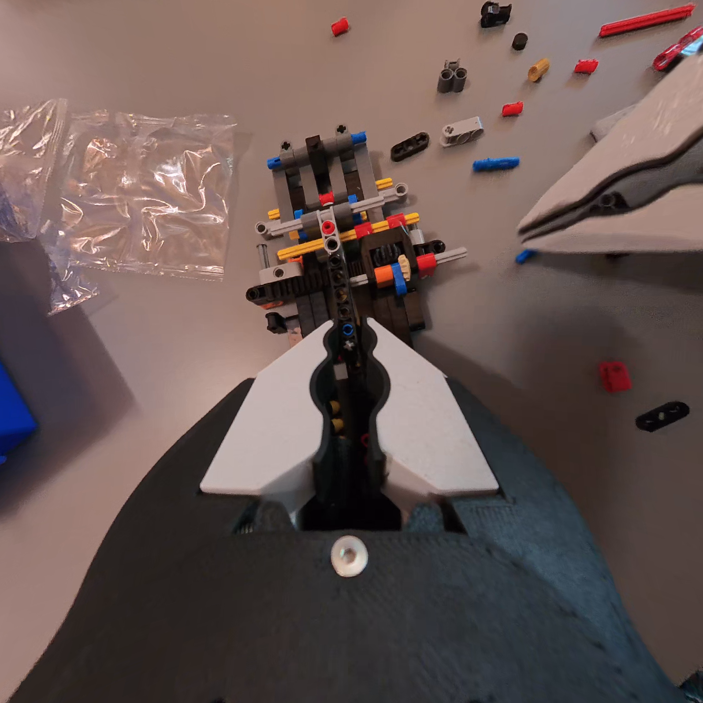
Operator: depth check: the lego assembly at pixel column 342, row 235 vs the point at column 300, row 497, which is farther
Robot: lego assembly at pixel column 342, row 235
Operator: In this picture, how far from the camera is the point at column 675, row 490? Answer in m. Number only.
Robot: 0.143
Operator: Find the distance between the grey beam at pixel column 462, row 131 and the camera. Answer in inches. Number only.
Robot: 6.5
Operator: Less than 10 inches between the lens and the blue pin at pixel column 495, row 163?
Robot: Yes
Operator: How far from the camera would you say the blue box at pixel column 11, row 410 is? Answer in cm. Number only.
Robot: 16.4
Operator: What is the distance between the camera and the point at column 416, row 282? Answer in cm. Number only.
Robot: 16.5
